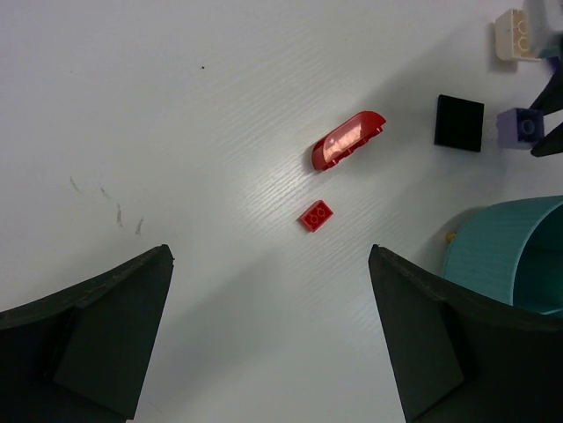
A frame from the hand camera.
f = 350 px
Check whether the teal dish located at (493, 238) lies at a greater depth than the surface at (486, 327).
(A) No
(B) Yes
B
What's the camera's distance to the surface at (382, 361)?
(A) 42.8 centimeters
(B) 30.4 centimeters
B
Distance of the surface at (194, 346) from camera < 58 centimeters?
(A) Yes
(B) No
A
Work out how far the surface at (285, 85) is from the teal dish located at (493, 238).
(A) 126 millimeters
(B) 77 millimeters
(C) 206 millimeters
C
